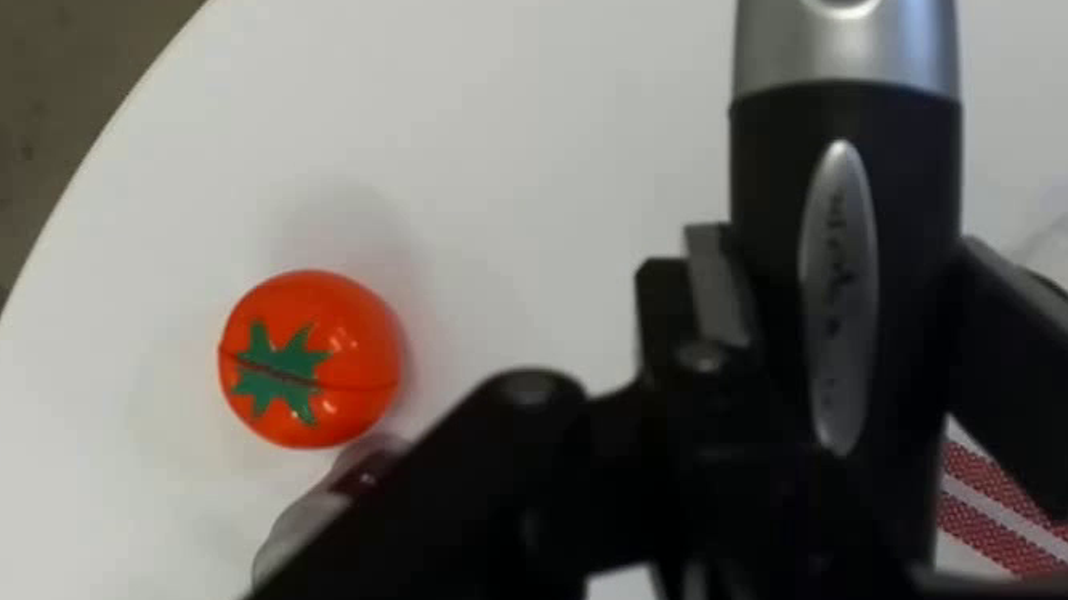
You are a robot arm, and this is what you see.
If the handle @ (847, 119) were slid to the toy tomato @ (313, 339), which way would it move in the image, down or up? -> down
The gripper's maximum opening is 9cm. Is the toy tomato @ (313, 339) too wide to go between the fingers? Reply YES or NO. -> NO
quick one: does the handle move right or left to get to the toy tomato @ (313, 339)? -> left
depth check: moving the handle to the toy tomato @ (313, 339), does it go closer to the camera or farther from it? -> farther
